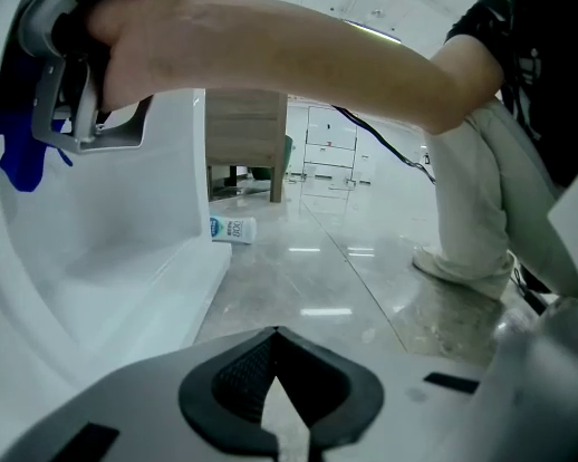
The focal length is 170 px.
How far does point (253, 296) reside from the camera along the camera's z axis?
253 mm

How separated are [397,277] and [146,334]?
1.453 feet

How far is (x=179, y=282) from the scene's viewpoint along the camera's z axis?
178 millimetres

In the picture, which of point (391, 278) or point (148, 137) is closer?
point (148, 137)

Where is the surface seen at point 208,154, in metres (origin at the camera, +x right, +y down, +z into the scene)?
(-0.432, -0.429, 0.825)

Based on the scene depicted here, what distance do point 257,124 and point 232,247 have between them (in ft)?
2.326

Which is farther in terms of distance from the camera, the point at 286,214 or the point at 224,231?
the point at 286,214

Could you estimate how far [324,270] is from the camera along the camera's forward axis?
0.346 meters

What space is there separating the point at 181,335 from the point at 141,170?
0.255 m

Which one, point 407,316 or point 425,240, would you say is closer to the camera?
point 407,316

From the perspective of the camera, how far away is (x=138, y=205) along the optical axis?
0.214m

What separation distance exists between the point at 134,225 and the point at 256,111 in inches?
32.33

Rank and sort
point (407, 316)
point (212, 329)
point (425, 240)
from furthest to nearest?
point (425, 240) → point (407, 316) → point (212, 329)

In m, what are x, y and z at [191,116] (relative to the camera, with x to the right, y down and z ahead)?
(-0.135, -0.170, 0.196)

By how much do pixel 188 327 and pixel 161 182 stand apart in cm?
22.0

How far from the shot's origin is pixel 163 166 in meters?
0.213

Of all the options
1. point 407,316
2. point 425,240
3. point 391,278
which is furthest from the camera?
point 425,240

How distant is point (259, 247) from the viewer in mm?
418

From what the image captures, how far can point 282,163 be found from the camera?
0.887 m

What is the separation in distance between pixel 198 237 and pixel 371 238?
1.743ft

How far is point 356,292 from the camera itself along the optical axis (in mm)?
284

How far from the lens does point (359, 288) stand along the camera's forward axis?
29.8 cm

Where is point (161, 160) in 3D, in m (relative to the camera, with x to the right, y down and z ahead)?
(-0.193, -0.115, 0.209)
